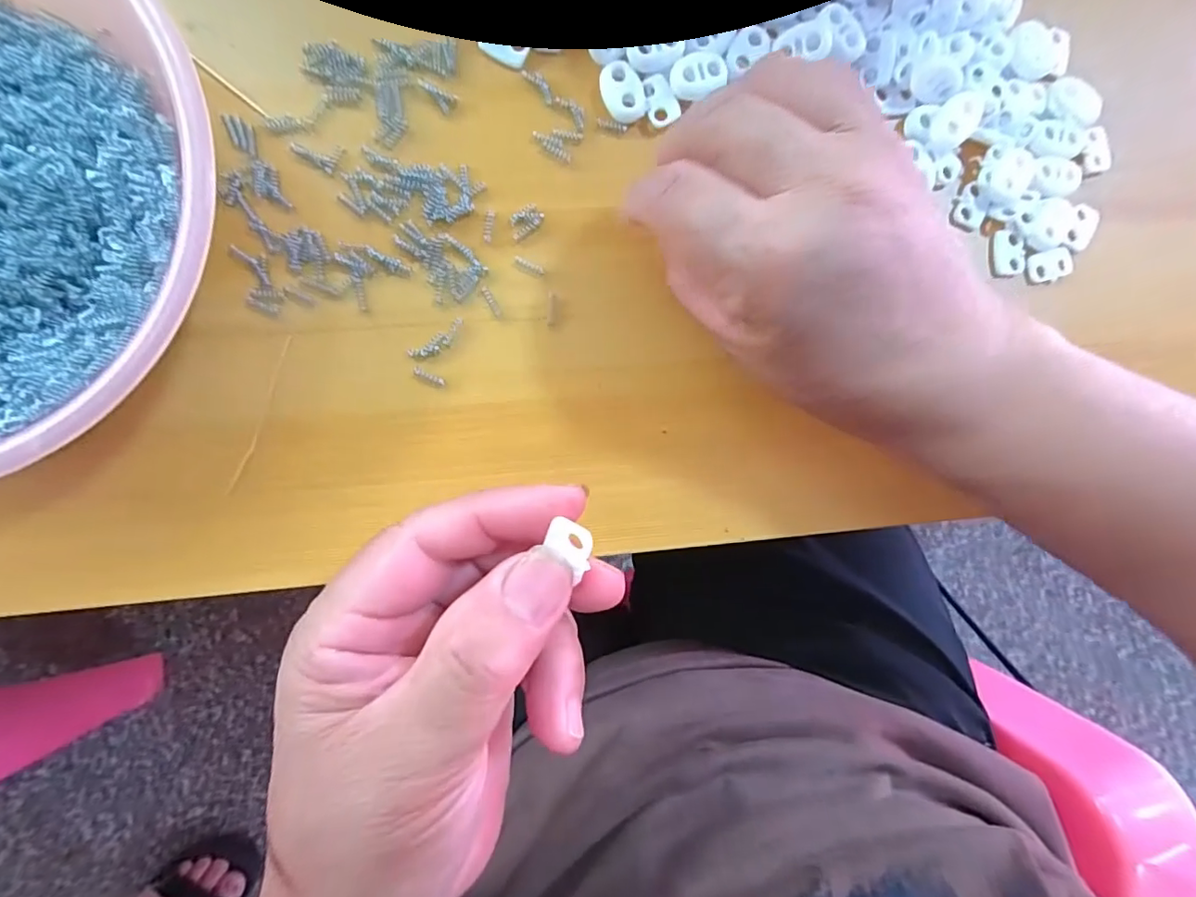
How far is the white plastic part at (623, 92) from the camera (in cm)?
20.4
